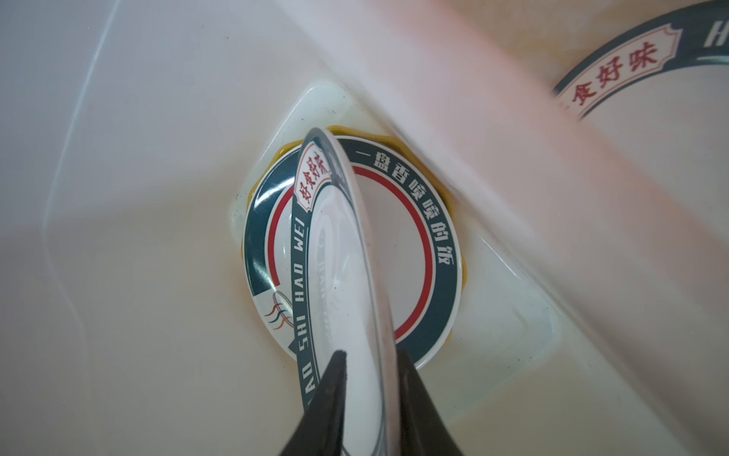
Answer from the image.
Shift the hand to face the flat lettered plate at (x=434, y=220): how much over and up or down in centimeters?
Right: 4.5 cm / up: 1.1 cm
